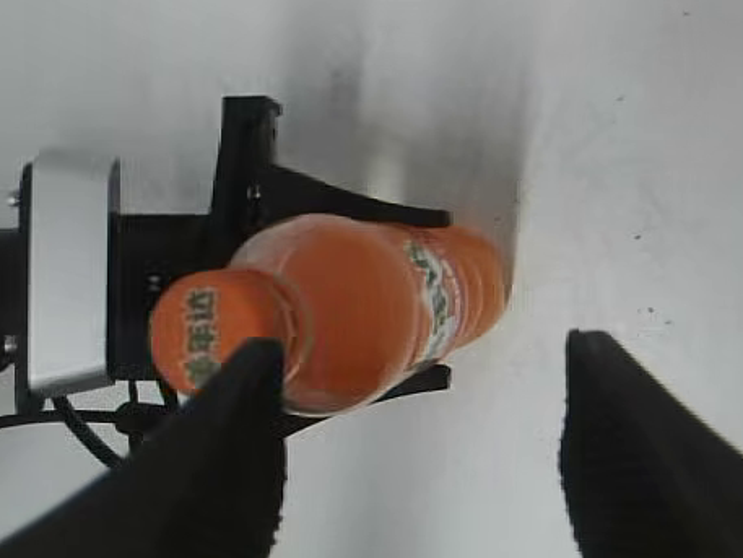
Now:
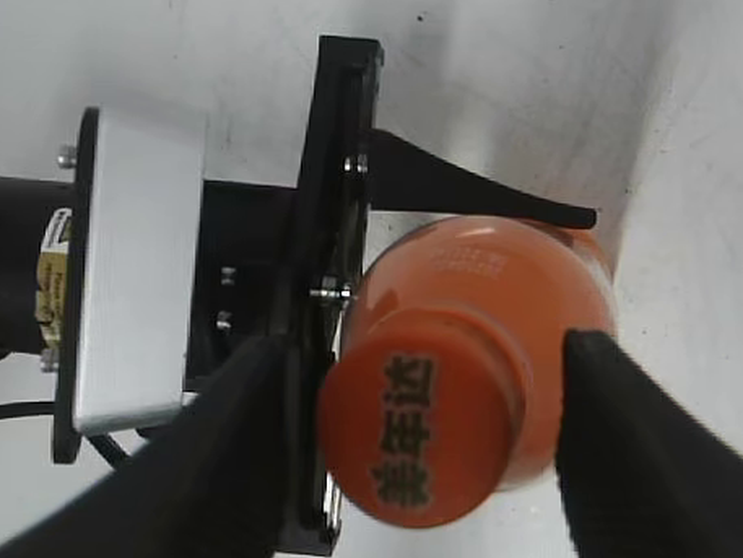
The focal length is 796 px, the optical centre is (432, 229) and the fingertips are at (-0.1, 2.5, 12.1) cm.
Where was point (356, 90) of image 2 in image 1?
[256, 136]
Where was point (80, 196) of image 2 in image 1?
[23, 224]
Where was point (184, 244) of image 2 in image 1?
[97, 253]
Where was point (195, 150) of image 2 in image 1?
[101, 183]
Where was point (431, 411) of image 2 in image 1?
[214, 323]
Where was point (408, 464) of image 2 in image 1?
[204, 358]
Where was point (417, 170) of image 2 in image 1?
[297, 192]
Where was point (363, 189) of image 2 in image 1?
[260, 210]
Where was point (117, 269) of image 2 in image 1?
[51, 274]
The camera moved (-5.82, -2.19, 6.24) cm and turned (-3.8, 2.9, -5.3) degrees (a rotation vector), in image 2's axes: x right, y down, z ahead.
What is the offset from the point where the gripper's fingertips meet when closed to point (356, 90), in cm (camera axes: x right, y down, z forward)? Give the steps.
Same point in image 1: (256, 136)
Lens distortion: small
Corrected for the turn = (256, 136) rotated by (3.8, -2.9, 5.3) degrees = (223, 62)
Disparity in x = 223 - 356 = -133 px
Pixels from centre = 223 - 432 = -209 px
Depth = (focal length * move right - pixels from centre * move ahead) / disparity = (796 * (-5.82) - (-209) * 6.24) / (-133) = (-4632.72 - (-1304.16)) / (-133) = -3328.56 / (-133) = 25.0 cm
Right of the camera = (x - centre x) * depth / focal length = (356 - 432) * 25.0 / 796 = -2.4 cm
Down from the camera = (y - centre y) * depth / focal length = (90 - 229) * 25.0 / 796 = -4.4 cm
From the fingertips = (right, down, depth) - fingertips = (-2.4, -4.4, 25.0) - (-0.1, 2.5, 12.1) = (-2.3, -6.9, 12.9) cm
If I closed now, would that point be between the fingertips? no
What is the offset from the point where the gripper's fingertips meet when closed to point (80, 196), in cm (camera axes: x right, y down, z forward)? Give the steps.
Same point in image 1: (23, 224)
Lens distortion: small
Corrected for the turn = (23, 224) rotated by (3.8, -2.9, 5.3) degrees = (-26, 129)
Disparity in x = -26 - 80 = -106 px
Pixels from centre = -26 - 432 = -458 px
Depth = (focal length * move right - pixels from centre * move ahead) / disparity = (796 * (-5.82) - (-458) * 6.24) / (-106) = (-4632.72 - (-2857.92)) / (-106) = -1774.8 / (-106) = 16.7 cm
Right of the camera = (x - centre x) * depth / focal length = (80 - 432) * 16.7 / 796 = -7.4 cm
Down from the camera = (y - centre y) * depth / focal length = (196 - 229) * 16.7 / 796 = -0.7 cm
From the fingertips = (right, down, depth) - fingertips = (-7.4, -0.7, 16.7) - (-0.1, 2.5, 12.1) = (-7.3, -3.2, 4.6) cm
If I closed now, would that point be between the fingertips? no
